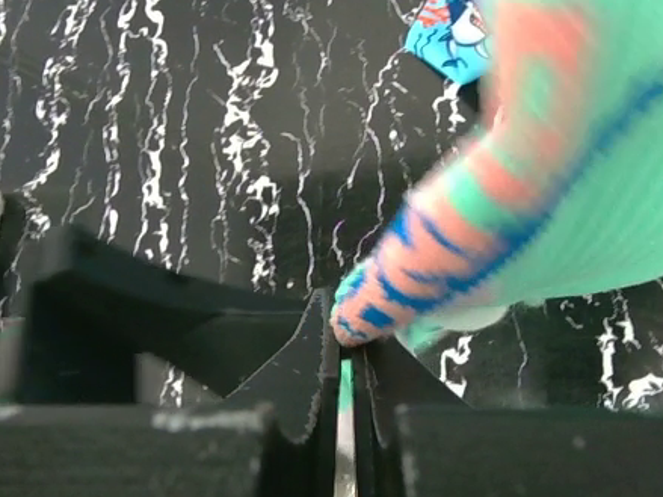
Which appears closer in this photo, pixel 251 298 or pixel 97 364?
pixel 97 364

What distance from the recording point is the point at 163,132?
62.8 cm

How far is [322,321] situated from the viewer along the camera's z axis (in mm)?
119

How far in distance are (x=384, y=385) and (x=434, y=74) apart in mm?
469

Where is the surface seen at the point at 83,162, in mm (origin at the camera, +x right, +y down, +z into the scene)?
(-278, -97, 668)

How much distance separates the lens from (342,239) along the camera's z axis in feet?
1.72

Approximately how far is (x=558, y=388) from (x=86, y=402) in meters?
0.36

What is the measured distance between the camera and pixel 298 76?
1.876 feet

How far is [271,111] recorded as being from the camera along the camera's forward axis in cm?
57.8

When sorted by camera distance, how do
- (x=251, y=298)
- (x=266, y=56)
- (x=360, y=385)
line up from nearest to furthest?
(x=360, y=385) → (x=251, y=298) → (x=266, y=56)

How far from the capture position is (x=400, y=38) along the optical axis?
53.3 centimetres

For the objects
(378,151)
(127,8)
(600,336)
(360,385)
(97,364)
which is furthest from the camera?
(127,8)

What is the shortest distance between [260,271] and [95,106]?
29.9cm

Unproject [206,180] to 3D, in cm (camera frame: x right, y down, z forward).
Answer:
(-12.5, -6.8, 59.6)

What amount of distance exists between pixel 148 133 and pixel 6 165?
214mm

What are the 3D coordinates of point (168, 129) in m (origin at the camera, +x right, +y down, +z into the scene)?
(-0.172, -0.126, 0.626)

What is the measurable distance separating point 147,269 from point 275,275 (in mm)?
348

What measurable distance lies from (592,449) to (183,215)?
1.943ft

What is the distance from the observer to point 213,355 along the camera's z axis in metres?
0.22

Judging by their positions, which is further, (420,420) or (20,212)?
(20,212)

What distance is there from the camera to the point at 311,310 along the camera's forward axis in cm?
12.7

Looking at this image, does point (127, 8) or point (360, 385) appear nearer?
point (360, 385)

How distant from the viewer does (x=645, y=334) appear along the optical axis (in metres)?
0.42
